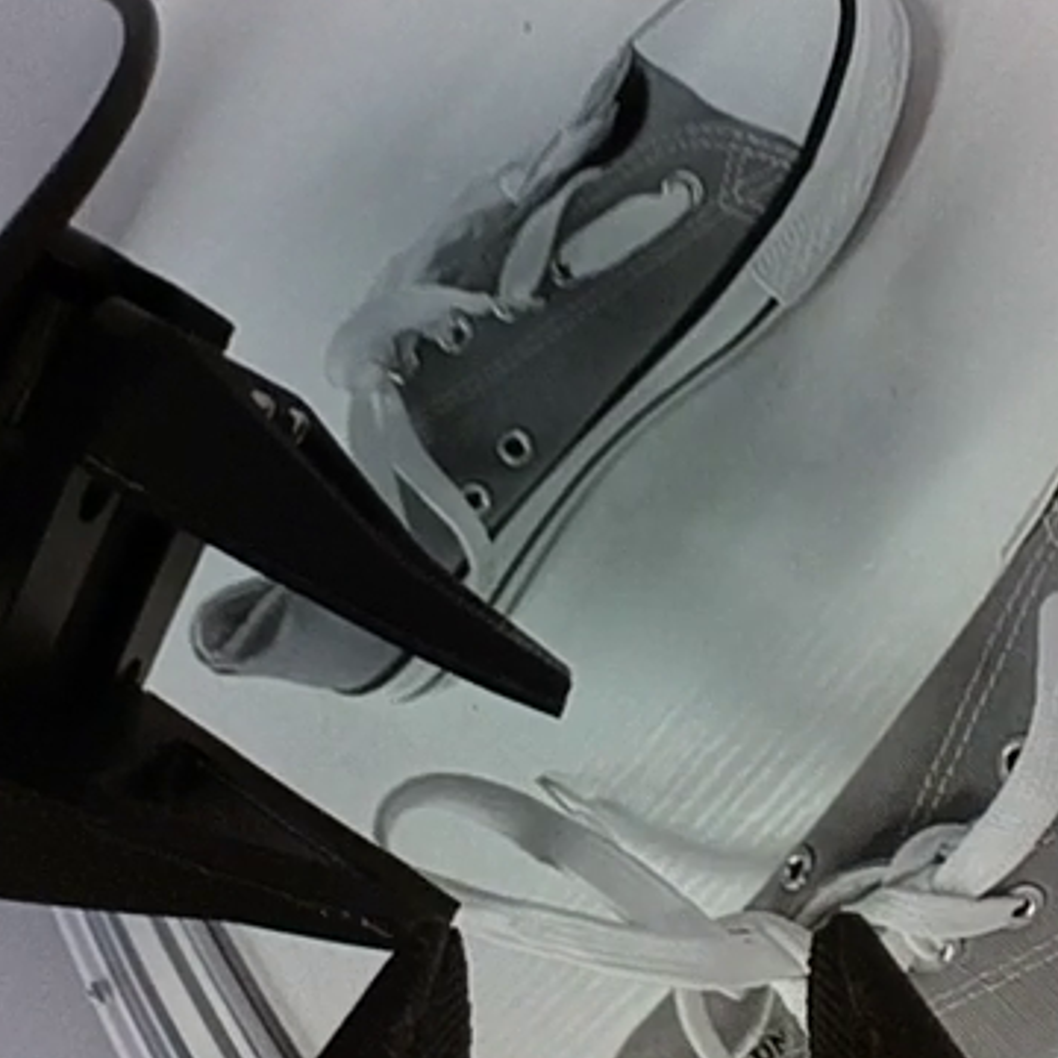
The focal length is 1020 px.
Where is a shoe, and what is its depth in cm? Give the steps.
Position in the image: (624, 260)
Edges: (538, 154), (744, 348)
Apparent size = sqrt((744 - 538)^2 + (348 - 154)^2) = 283 px
Physical size ≈ 7.1 cm
Depth = focal length * physical size / apparent size = 1020 * 7.1 / 283 = 25.6 cm
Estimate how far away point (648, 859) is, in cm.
24.9
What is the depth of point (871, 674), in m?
0.229
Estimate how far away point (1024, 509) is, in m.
0.218
